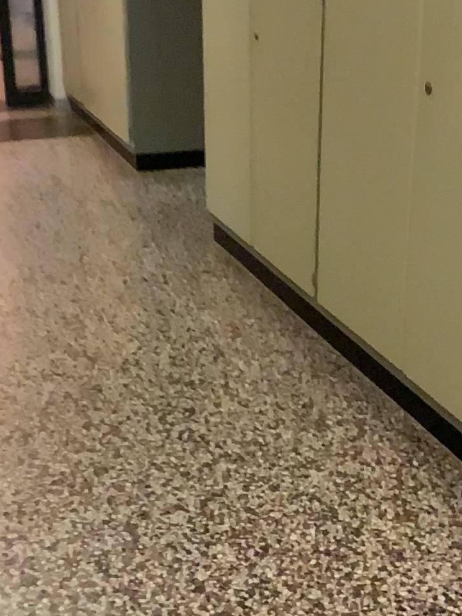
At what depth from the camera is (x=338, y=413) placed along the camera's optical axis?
3.02m

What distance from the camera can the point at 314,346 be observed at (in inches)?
136

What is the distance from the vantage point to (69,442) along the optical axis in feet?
9.51

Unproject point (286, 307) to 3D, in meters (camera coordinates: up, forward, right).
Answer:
(0.00, 3.78, 0.20)

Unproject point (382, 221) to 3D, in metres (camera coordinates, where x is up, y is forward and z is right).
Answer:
(0.24, 2.93, 0.43)

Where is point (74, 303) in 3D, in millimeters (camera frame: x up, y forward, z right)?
(18, 3879, -598)

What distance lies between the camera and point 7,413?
306cm

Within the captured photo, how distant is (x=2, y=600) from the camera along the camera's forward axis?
7.37ft

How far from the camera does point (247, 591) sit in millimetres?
2278

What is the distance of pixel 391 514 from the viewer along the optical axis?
254 cm

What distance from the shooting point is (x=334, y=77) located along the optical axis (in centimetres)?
310

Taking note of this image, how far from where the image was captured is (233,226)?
423 centimetres

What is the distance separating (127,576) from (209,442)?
63 centimetres
